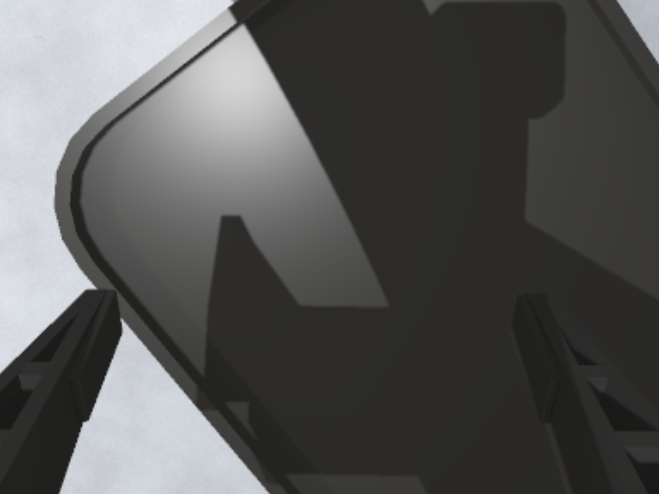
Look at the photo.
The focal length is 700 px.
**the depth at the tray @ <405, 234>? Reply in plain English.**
Its depth is about 0.255 m.

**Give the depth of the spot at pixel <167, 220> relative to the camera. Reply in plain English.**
Its depth is about 0.256 m.

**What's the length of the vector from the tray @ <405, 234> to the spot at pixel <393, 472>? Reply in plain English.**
About 0.096 m apart.

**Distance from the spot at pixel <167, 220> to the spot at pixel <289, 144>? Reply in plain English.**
I get 0.053 m.

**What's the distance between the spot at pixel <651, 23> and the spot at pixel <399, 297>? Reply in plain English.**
0.133 m

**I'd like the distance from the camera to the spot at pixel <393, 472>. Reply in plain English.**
It's 0.279 m away.

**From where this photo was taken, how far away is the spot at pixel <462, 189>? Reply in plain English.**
The spot at pixel <462, 189> sits about 0.250 m away.

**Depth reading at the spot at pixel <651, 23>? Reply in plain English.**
Maybe 0.237 m.

